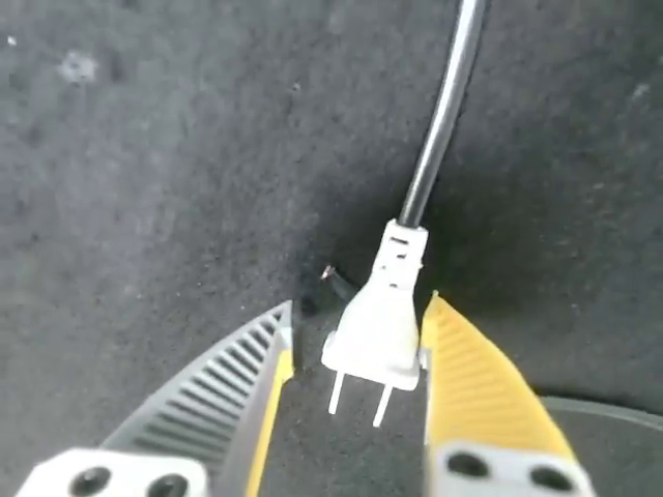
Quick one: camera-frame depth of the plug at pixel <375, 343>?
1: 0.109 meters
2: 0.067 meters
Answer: 1: 0.109 meters
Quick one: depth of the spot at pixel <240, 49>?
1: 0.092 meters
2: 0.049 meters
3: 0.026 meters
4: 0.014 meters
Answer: 1: 0.092 meters
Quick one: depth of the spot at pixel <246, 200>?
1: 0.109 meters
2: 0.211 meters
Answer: 1: 0.109 meters
